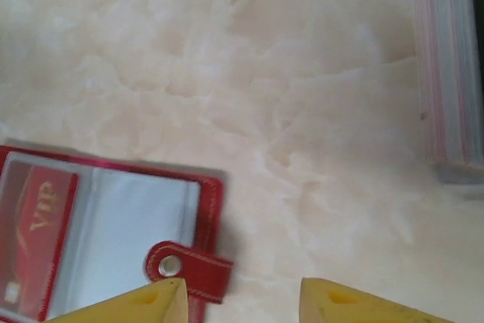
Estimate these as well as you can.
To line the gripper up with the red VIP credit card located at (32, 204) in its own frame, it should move 0.12 metres to the left and 0.06 metres down.
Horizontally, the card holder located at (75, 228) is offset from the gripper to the left.
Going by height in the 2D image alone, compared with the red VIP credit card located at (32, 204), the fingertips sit lower.
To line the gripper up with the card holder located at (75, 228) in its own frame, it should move 0.10 metres to the left and 0.07 metres down.
